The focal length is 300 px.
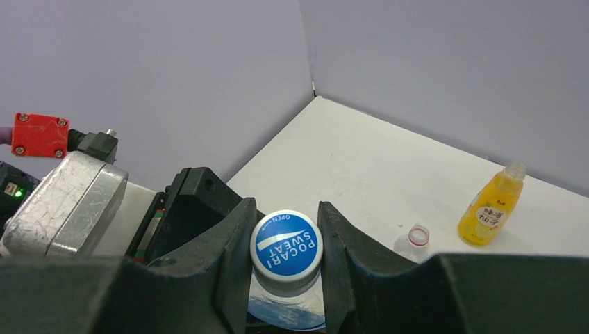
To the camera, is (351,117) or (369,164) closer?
(369,164)

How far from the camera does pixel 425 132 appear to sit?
82.8cm

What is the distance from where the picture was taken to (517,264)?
3.4 cm

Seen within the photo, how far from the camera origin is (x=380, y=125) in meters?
0.885

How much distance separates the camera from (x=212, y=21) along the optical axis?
630 mm

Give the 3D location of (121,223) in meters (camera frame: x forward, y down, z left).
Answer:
(0.156, 0.030, 0.089)

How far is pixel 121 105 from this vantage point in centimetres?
55.8

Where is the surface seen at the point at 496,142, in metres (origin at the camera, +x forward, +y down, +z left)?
(0.704, -0.055, -0.481)

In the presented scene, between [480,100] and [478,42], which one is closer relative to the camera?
[478,42]

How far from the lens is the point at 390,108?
85.3 centimetres

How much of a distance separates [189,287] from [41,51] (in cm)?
55.6

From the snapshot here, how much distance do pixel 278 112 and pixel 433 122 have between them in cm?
43.8

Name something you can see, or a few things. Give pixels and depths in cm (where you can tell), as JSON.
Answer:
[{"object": "red neck ring", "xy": [415, 240]}, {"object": "yellow-orange bottle", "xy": [490, 209], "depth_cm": 53.0}]

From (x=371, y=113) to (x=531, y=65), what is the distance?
421 mm

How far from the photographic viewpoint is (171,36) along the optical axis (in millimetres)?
578

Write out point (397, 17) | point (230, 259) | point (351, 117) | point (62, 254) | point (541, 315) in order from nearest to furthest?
point (541, 315) < point (230, 259) < point (62, 254) < point (397, 17) < point (351, 117)

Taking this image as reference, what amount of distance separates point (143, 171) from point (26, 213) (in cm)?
58.9

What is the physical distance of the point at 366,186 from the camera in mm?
763
